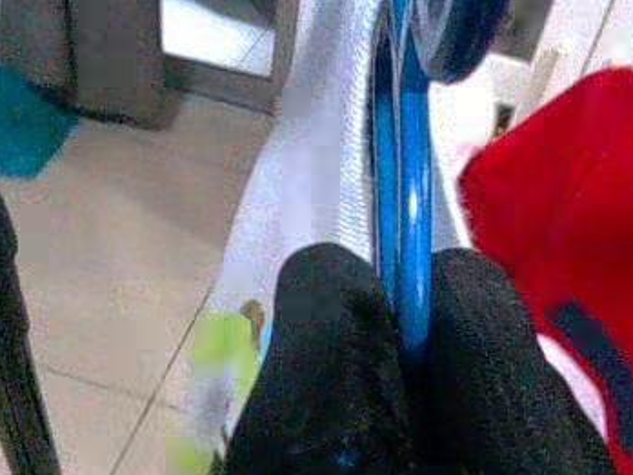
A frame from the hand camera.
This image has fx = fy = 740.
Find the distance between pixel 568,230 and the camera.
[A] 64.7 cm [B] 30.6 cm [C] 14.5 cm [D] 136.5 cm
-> B
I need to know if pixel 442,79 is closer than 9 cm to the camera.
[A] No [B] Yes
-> B
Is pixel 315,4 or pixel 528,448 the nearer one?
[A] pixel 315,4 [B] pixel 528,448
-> B
